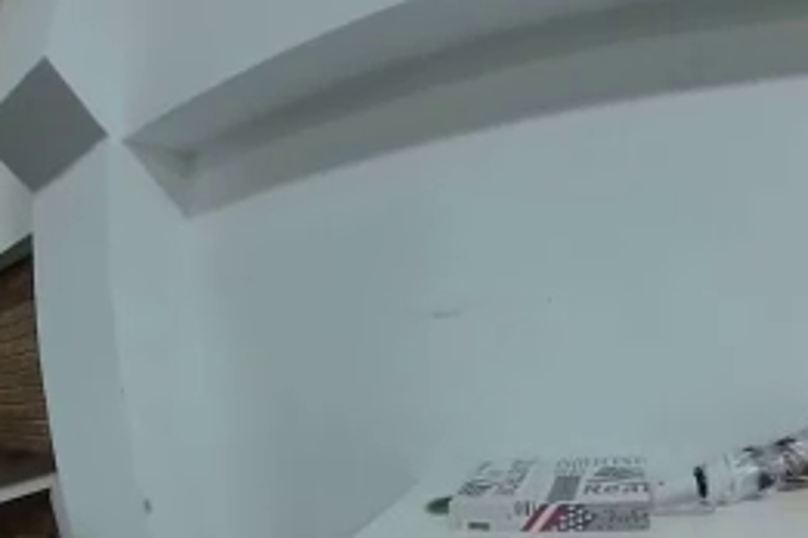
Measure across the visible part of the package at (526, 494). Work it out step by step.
Actual span ≈ 25.2 cm
Edges: (456, 494), (648, 494)
Apparent span = 648 − 456 = 192 px
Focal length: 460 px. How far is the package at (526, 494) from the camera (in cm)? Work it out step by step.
Distance = focal length × actual span / apparent span = 460 × 25.2 / 192 = 60.4 cm
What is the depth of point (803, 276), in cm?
57.9
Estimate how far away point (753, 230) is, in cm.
59.8
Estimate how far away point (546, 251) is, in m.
0.698
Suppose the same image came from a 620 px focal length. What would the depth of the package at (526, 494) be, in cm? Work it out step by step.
Distance = focal length × actual span / apparent span = 620 × 25.2 / 192 = 81.4 cm
